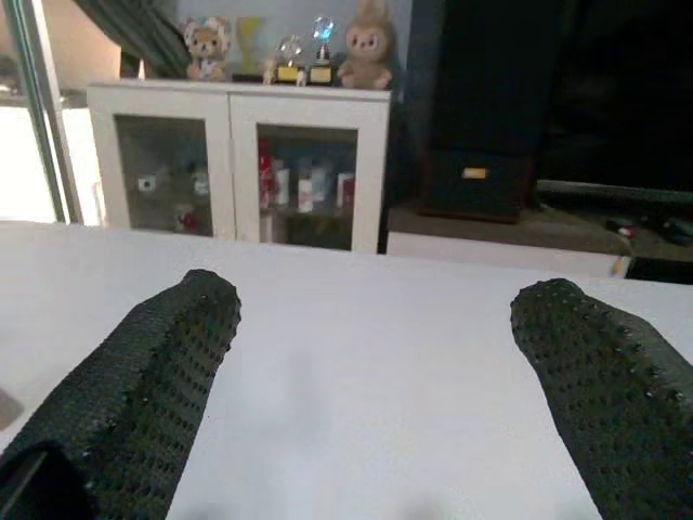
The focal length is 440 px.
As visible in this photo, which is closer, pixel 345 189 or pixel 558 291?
pixel 558 291

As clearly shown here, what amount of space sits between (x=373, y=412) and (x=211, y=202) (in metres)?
0.865

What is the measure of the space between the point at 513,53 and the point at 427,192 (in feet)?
1.031

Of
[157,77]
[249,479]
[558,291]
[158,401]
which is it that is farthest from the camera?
[157,77]

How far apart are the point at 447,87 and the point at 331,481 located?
821mm

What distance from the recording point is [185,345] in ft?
0.252

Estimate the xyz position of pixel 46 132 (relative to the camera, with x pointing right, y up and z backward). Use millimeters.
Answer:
(-988, 408, -1449)

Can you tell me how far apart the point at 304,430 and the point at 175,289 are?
7.71 inches

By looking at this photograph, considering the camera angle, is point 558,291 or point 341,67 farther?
point 341,67

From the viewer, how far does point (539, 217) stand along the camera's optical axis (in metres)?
0.988

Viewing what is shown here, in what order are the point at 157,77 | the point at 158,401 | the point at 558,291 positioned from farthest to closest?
the point at 157,77
the point at 558,291
the point at 158,401

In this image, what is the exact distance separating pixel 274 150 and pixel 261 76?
260 mm

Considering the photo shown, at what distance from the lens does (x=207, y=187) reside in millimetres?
1074

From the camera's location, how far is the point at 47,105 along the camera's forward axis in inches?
55.21

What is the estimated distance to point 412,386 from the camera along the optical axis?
298 millimetres

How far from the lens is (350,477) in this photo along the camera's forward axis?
0.228 meters

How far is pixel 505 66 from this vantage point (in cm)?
83.6

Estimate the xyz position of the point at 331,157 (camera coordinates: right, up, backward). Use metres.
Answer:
(-0.028, 0.223, -0.999)

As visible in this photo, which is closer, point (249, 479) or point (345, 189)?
point (249, 479)

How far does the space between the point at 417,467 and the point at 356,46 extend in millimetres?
1050

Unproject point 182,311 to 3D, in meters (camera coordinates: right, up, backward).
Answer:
(-0.029, -0.010, -0.077)

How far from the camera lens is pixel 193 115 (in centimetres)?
97.2

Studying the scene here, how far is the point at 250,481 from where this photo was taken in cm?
22.4
